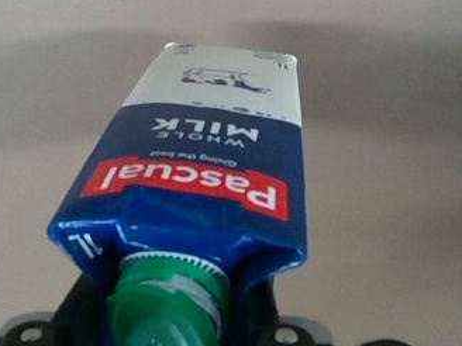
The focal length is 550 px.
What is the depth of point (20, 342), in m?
0.113
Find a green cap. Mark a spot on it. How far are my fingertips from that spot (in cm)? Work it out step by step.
Where the fingertips would meet: pixel (175, 310), depth ≈ 16.4 cm
Green cap: pixel (166, 305), depth ≈ 12.4 cm
Forward = object depth - fingertip depth = 12.4 - 16.4 = -4.0 cm
Right of the fingertips ≈ 0.0 cm
Down from the fingertips ≈ -1.6 cm
Distance = √(forward² + right² + down²) = √((-4.0)² + 0.0² + (-1.6)²) = 4.3 cm
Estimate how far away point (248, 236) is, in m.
0.132
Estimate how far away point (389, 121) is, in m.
0.449
